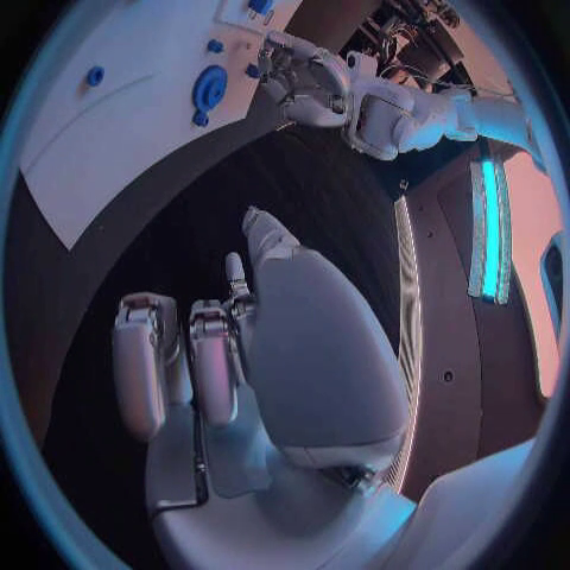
Question: Which is nearer to us in this shot, the spot at pixel (209,127) or the spot at pixel (277,113)?
Answer: spot at pixel (209,127)

Question: Which is nearer to us in this shot, the spot at pixel (411,192) or the spot at pixel (236,128)?
Answer: spot at pixel (236,128)

Question: Which is nearer to us in this shot, the spot at pixel (151,168) or the spot at pixel (156,188)?
Answer: spot at pixel (151,168)

Question: How far back from the lens is the spot at pixel (216,130) in inches? Digits only.
Answer: 10.1

